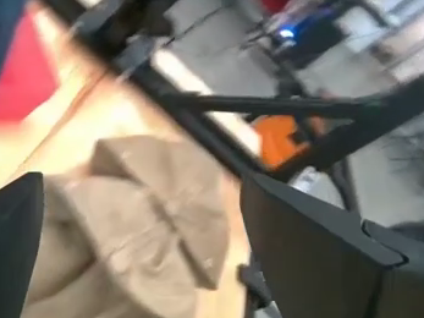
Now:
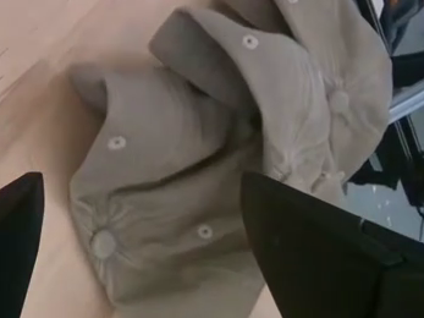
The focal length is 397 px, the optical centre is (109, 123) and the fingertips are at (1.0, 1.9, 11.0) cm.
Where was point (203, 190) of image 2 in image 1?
[87, 291]
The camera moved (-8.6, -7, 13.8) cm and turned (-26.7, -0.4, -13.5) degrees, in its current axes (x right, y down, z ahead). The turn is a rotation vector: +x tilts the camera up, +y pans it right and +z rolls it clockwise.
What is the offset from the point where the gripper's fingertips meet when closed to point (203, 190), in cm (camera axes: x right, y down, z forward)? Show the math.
Match in image 1: (87, 291)
Lens distortion: small
With the camera's turn undone = (87, 291) rotated by (26.7, 0.4, 13.5) degrees = (77, 90)
Parallax in x = 77 - 203 = -126 px
Pixels from centre = 77 - 109 = -32 px
Depth = (focal length * move right - pixels from centre * move ahead) / parallax = (397 * (-8.6) - (-32) * 13.8) / (-126) = (-3414.2 - (-441.6)) / (-126) = -2972.6 / (-126) = 23.6 cm
Right of the camera = (x - centre x) * depth / focal length = (203 - 109) * 23.6 / 397 = 5.6 cm
Down from the camera = (y - centre y) * depth / focal length = (190 - 123) * 23.6 / 397 = 4.0 cm
Offset = (right, down, depth) - fingertips = (5.6, 4.0, 23.6) - (1.0, 1.9, 11.0) = (4.6, 2.1, 12.6) cm
Between the fingers? no
